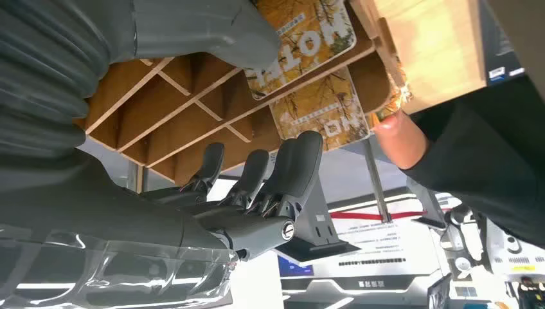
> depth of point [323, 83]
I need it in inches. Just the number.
7.5
